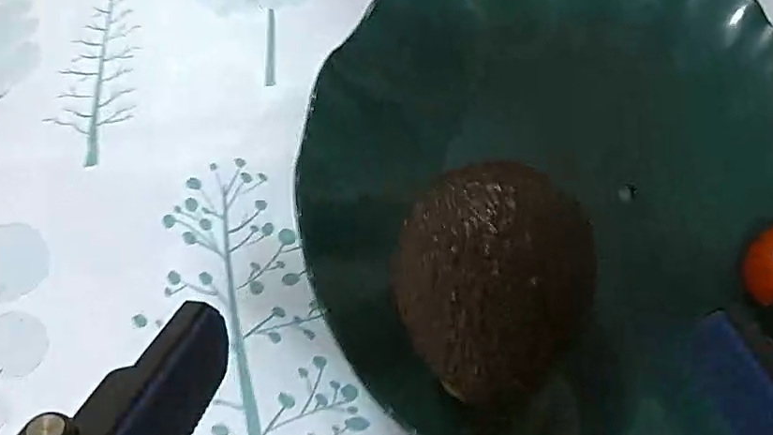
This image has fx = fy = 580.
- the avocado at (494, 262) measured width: 6 centimetres.
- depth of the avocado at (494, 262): 15 centimetres.
